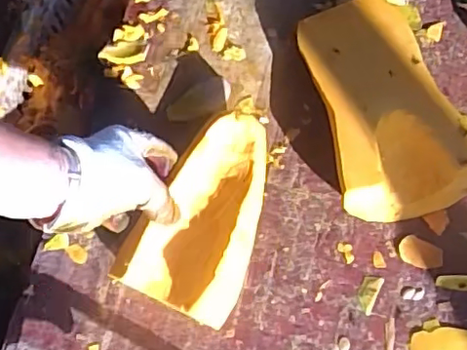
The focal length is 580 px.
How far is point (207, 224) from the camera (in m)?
0.460
